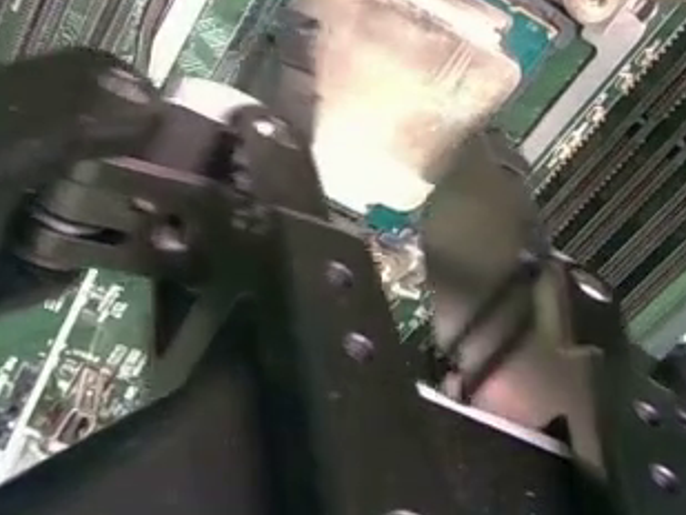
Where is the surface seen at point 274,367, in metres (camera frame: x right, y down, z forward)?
(-0.006, 0.010, 0.079)

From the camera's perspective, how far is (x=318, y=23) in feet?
0.48

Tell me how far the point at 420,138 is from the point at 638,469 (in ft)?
0.28

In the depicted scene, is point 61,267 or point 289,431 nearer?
point 289,431

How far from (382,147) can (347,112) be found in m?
0.01

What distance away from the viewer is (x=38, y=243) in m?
0.10

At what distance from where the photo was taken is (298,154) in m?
0.12

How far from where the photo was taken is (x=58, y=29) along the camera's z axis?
0.504ft

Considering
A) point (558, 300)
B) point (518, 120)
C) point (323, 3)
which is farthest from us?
point (518, 120)

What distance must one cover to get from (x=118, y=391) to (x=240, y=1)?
110 mm

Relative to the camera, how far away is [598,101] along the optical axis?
0.543 ft

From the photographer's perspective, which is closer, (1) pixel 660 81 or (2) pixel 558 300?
(2) pixel 558 300

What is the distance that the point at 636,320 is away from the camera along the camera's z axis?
0.20 meters

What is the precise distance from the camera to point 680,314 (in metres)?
0.20

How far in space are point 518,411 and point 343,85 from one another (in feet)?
0.22

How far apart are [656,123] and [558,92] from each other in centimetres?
1.9

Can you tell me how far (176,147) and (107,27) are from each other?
57 millimetres

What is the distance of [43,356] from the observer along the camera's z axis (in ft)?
0.69

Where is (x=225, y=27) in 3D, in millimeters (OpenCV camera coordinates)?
(-21, -41, 154)

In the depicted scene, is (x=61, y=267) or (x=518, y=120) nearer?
(x=61, y=267)

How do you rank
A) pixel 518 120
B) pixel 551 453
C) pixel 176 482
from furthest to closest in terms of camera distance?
1. pixel 518 120
2. pixel 551 453
3. pixel 176 482

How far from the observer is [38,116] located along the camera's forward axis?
93 millimetres

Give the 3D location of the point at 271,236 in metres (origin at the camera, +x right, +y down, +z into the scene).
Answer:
(-0.007, -0.002, 0.091)
